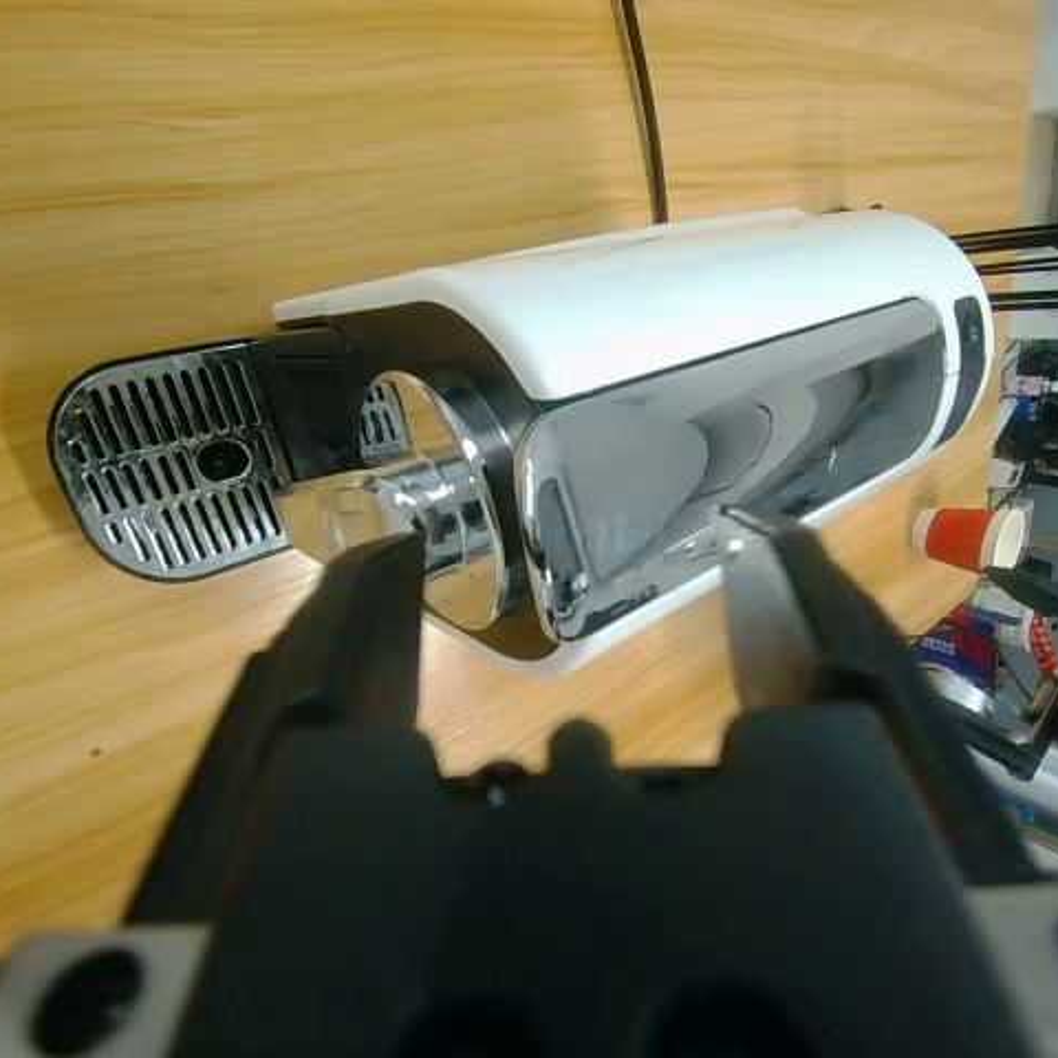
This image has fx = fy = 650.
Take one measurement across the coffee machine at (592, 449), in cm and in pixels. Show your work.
Real size ≈ 32.4 cm
Endpoints: (95, 545), (985, 375)
Apparent size = √((985 - 95)² + (545 - 375)²) = 906 px
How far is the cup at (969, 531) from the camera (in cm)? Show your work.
Real size ≈ 6.5 cm
Endpoints: (969, 510), (969, 569)
Apparent size = 569 - 510 = 59 px
Depth = focal length · real size / apparent size = 650 · 6.5 / 59 = 71.6 cm
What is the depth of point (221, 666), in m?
0.301
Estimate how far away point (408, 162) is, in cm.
29.5
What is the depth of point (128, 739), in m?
0.284
